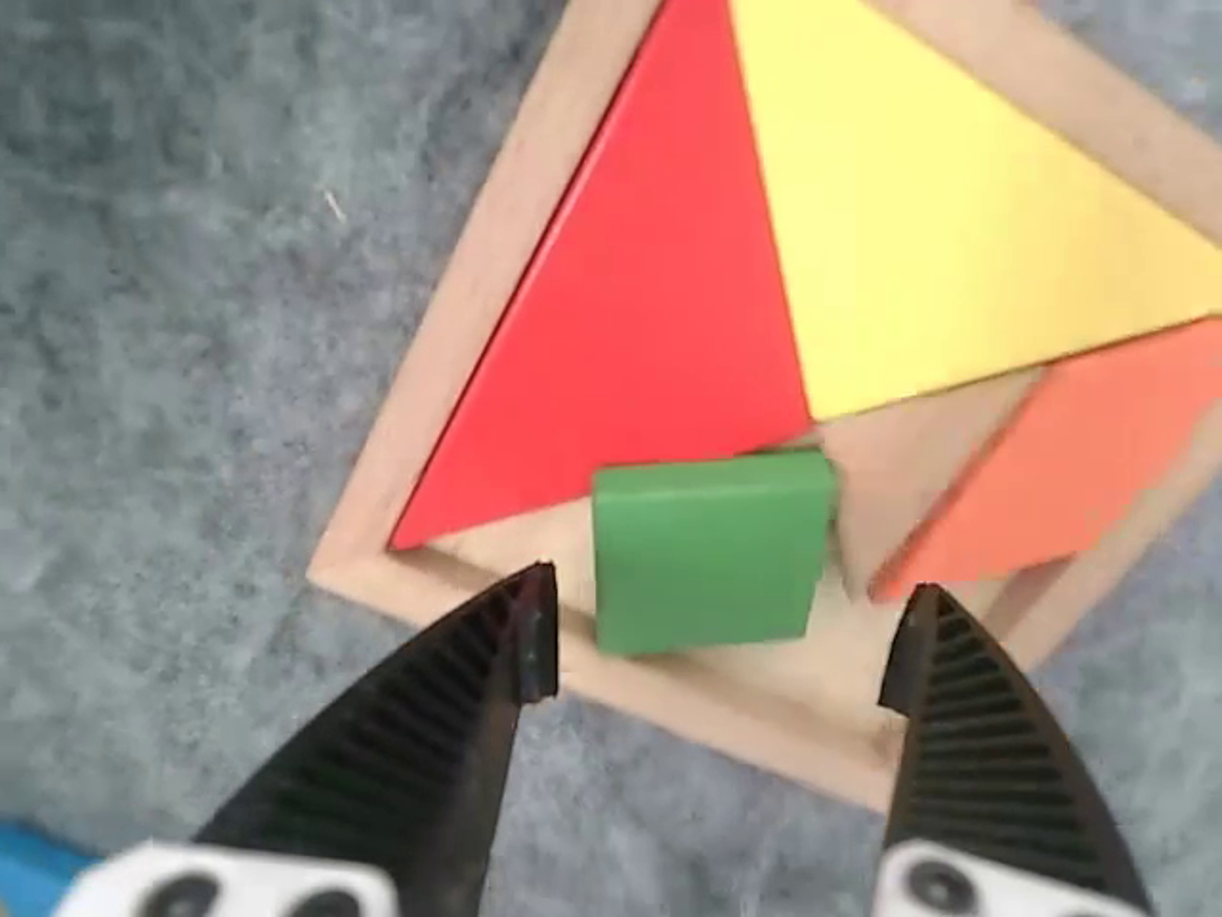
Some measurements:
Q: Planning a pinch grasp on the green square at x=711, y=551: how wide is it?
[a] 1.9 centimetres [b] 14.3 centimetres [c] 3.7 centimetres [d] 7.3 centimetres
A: [c]
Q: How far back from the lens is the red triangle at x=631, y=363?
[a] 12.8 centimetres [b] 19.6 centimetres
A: [a]
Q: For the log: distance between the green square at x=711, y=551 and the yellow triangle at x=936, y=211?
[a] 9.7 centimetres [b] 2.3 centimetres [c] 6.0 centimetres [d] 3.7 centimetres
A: [c]
